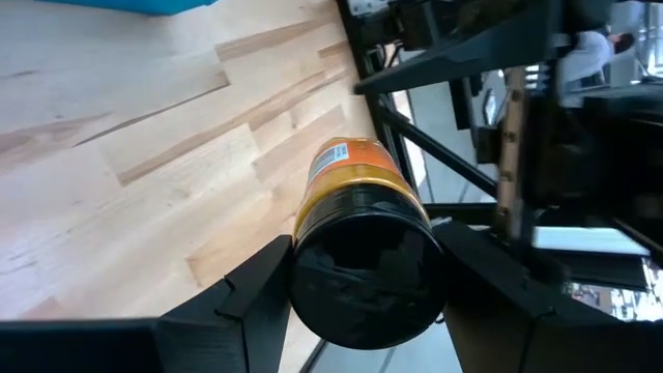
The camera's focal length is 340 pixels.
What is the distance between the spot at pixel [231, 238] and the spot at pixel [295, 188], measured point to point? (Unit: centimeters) about 12.1 centimeters
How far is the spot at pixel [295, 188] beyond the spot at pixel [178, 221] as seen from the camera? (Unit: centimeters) about 13.6 centimeters
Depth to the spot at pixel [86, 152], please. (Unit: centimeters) about 25.9 centimeters
